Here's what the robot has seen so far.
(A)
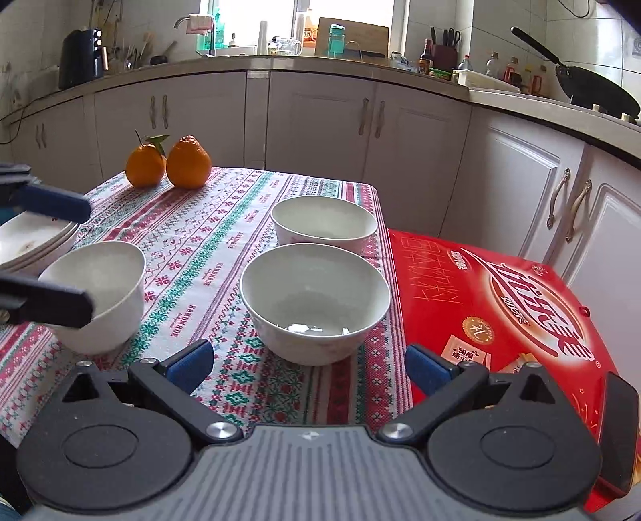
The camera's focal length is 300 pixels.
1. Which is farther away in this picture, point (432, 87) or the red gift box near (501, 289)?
point (432, 87)
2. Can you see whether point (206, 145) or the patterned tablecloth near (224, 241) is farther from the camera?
point (206, 145)
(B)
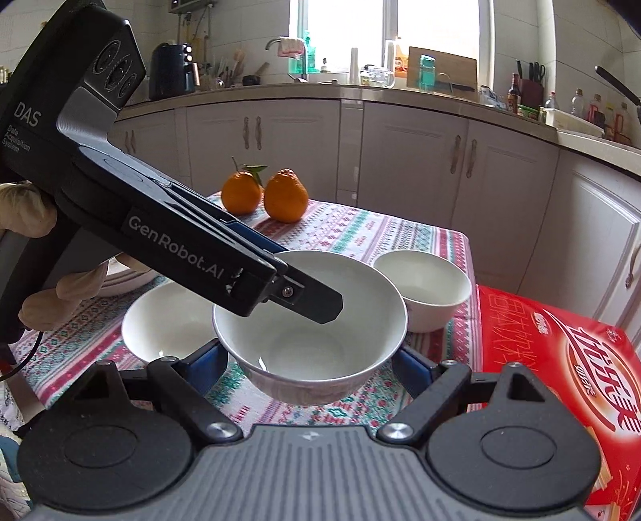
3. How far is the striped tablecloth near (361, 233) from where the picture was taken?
20.0 inches
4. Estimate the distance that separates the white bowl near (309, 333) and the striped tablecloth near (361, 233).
14.1 inches
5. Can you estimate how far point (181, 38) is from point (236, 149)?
45.2 inches
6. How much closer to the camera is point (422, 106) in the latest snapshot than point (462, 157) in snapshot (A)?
5.9 inches
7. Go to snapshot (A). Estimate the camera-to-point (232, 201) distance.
17.6 inches
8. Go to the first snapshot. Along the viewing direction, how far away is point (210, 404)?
7.1 inches
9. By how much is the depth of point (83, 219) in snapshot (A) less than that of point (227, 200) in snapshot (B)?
15.5 inches
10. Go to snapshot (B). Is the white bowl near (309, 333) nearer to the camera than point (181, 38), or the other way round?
the white bowl near (309, 333)
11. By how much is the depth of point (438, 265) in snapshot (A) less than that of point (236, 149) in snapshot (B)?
32.5 inches
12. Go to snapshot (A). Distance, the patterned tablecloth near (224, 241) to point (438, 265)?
10.8 inches
